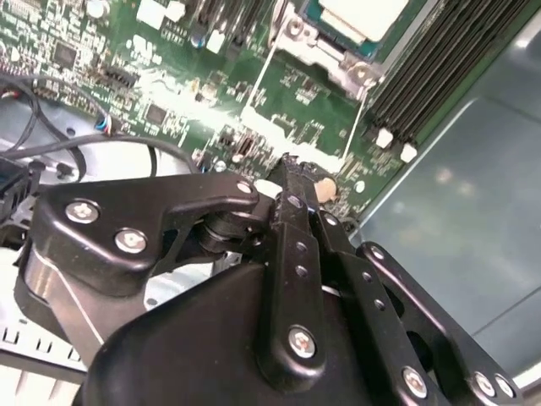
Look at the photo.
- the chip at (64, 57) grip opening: 1.2 cm
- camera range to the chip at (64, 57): 19.2 cm
